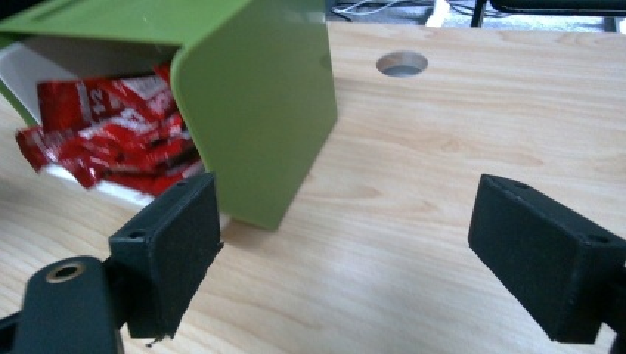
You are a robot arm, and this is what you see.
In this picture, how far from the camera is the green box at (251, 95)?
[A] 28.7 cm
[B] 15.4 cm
B
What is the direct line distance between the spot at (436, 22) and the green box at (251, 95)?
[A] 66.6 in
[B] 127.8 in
A
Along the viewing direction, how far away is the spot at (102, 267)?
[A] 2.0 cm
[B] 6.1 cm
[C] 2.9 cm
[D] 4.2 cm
B
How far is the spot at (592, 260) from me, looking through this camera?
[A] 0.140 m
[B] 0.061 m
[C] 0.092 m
B
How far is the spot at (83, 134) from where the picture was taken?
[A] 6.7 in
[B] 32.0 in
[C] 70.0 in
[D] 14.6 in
A
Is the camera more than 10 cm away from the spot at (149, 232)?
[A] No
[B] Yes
A
